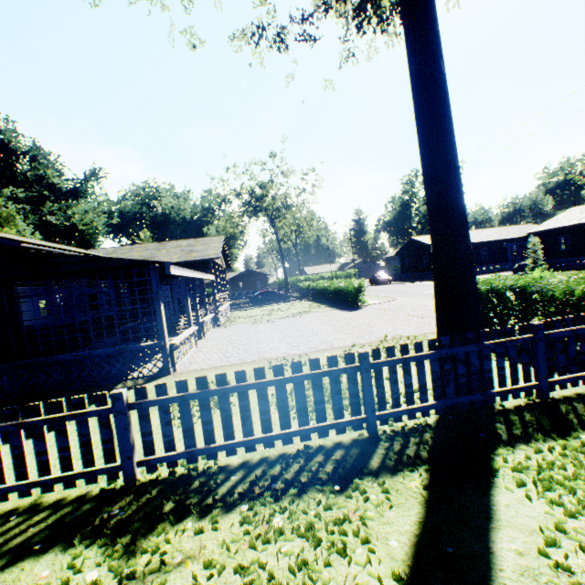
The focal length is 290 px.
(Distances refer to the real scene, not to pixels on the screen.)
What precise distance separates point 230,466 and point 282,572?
1772 millimetres

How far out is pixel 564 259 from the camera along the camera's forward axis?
103 feet

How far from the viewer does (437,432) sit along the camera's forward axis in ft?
13.9

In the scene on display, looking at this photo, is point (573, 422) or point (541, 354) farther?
point (541, 354)

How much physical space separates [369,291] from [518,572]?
109 feet

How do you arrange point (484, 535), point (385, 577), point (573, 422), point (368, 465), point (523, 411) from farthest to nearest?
point (523, 411)
point (573, 422)
point (368, 465)
point (484, 535)
point (385, 577)

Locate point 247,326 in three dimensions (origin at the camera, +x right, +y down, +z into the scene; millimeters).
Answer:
(-2746, 2080, 17750)

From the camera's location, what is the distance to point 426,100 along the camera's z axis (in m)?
4.90

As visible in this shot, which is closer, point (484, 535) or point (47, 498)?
point (484, 535)

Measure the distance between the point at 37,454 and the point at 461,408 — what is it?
6203mm

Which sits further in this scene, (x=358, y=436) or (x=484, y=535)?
(x=358, y=436)

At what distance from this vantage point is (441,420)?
4547mm

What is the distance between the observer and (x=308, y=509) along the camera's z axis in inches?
125

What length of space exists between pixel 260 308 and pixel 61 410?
25541 mm

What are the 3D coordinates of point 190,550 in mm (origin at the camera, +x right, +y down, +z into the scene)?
(-997, 2526, 2861)

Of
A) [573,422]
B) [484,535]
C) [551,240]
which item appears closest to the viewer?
[484,535]

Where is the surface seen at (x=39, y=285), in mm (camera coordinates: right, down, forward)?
(-19941, -541, 23078)

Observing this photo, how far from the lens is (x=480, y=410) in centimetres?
477

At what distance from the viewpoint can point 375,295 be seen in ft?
87.2

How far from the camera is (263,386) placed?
13.9 ft

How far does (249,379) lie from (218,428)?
2.49 meters

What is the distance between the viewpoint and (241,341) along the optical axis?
523 inches

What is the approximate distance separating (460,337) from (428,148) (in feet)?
10.6
